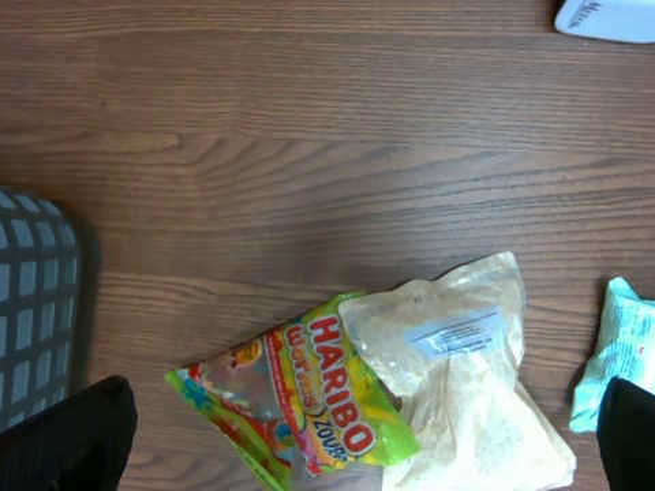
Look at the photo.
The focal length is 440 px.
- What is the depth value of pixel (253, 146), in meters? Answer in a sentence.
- From where the picture was taken, pixel (253, 146) is about 0.382 m away.
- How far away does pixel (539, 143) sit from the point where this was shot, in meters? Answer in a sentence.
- In this image, the depth of pixel (539, 143) is roughly 0.346 m.
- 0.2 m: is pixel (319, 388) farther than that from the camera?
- yes
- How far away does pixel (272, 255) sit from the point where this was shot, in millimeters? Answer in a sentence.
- Measured from the camera, pixel (272, 255) is 384 mm away.
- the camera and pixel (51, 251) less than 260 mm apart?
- no
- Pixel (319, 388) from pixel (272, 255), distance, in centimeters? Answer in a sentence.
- The actual distance between pixel (319, 388) and pixel (272, 255) is close to 11.7 cm.
